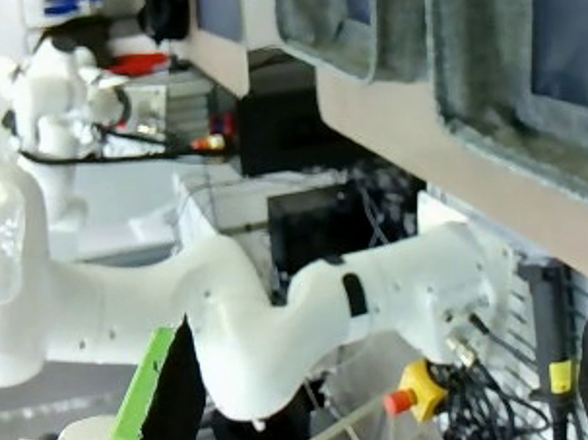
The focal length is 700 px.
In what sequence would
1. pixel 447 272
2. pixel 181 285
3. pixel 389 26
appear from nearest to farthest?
pixel 389 26
pixel 181 285
pixel 447 272

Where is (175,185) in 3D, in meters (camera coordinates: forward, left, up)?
(2.740, 0.460, 0.131)

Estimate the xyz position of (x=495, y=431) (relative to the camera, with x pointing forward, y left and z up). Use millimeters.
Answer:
(949, -279, -303)

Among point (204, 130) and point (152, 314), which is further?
point (204, 130)

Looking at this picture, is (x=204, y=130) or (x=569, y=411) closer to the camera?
(x=569, y=411)

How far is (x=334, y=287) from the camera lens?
0.880m

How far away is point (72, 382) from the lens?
4688mm

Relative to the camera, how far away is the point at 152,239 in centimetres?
287.8

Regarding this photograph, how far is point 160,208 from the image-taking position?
2820mm

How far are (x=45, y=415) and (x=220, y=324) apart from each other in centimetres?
401.7

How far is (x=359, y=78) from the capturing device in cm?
64.8

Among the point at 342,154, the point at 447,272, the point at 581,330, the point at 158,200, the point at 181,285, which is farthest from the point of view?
the point at 158,200

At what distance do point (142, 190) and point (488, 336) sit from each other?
205.6 cm

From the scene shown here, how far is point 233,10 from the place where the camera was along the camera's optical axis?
6.209 feet

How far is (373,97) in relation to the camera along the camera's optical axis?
2.750 ft

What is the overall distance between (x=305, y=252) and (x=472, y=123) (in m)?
2.602

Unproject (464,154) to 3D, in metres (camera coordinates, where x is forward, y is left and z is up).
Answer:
(0.662, -0.162, 0.061)

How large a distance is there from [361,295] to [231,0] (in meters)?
1.257

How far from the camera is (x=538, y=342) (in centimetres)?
78.9

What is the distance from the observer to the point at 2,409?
437.2 cm

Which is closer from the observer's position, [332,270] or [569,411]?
[569,411]

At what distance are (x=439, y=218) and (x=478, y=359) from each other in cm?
22.5

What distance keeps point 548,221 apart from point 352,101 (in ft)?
1.312
